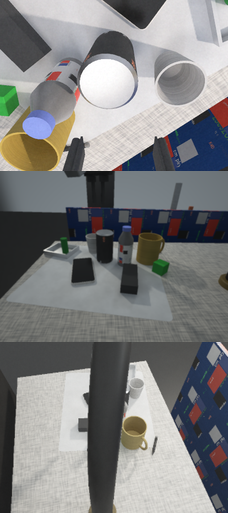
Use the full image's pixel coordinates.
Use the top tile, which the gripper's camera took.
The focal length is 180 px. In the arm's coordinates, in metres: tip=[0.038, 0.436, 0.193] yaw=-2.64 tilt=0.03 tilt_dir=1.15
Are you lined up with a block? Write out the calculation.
Block: pixel (2, 22)
Spot straight below the gripper: (121, 74)
Offset right in the image ≈ -0.164 m
Offset up in the image ≈ 0.035 m
Image right, in the arm's axes = (cos(yaw), sin(yaw)) = (cos(-2.64), sin(-2.64)) = (-0.877, -0.481)
Image up, in the arm's axes = (-sin(yaw), cos(yaw)) = (0.481, -0.877)
Move = offset right × image right + offset up × image up = -0.164 × (-0.877, -0.481) + 0.035 × (0.481, -0.877) = (0.161, 0.048) m
Goal = tip + move = (0.038, 0.436) + (0.161, 0.048) = (0.199, 0.484) m
Distance to move = √(0.161² + 0.048²) = 0.168 m
Lined up (within 0.02 m)? 0.168 ≥ 0.02, so no
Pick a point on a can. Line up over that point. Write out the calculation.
Can: pixel (108, 72)
Spot straight below the gripper: (121, 74)
Offset right in the image ≈ -0.012 m
Offset up in the image ≈ 0.002 m
Image right, in the arm's axes = (cos(yaw), sin(yaw)) = (cos(-2.64), sin(-2.64)) = (-0.877, -0.481)
Image up, in the arm's axes = (-sin(yaw), cos(yaw)) = (0.481, -0.877)
Move = offset right × image right + offset up × image up = -0.012 × (-0.877, -0.481) + 0.002 × (0.481, -0.877) = (0.011, 0.004) m
Goal = tip + move = (0.038, 0.436) + (0.011, 0.004) = (0.049, 0.440) m
Distance to move = √(0.011² + 0.004²) = 0.012 m
Lined up to begin with (within 0.02 m)? 0.012 < 0.02, so yes
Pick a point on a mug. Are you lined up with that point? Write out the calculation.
Mug: pixel (34, 149)
Spot straight below the gripper: (121, 74)
Offset right in the image ≈ -0.158 m
Offset up in the image ≈ -0.176 m
Image right, in the arm's axes = (cos(yaw), sin(yaw)) = (cos(-2.64), sin(-2.64)) = (-0.877, -0.481)
Image up, in the arm's axes = (-sin(yaw), cos(yaw)) = (0.481, -0.877)
Move = offset right × image right + offset up × image up = -0.158 × (-0.877, -0.481) + (-0.176) × (0.481, -0.877) = (0.054, 0.230) m
Goal = tip + move = (0.038, 0.436) + (0.054, 0.230) = (0.092, 0.666) m
Distance to move = √(0.054² + 0.230²) = 0.236 m
Lined up (within 0.02 m)? 0.236 ≥ 0.02, so no
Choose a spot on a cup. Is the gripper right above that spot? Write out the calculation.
Cup: pixel (178, 79)
Spot straight below the gripper: (121, 74)
Offset right in the image ≈ 0.092 m
Offset up in the image ≈ -0.052 m
Image right, in the arm's axes = (cos(yaw), sin(yaw)) = (cos(-2.64), sin(-2.64)) = (-0.877, -0.481)
Image up, in the arm's axes = (-sin(yaw), cos(yaw)) = (0.481, -0.877)
Move = offset right × image right + offset up × image up = 0.092 × (-0.877, -0.481) + (-0.052) × (0.481, -0.877) = (-0.106, 0.001) m
Goal = tip + move = (0.038, 0.436) + (-0.106, 0.001) = (-0.068, 0.437) m
Distance to move = √((-0.106)² + 0.001²) = 0.106 m
Lined up (within 0.02 m)? 0.106 ≥ 0.02, so no
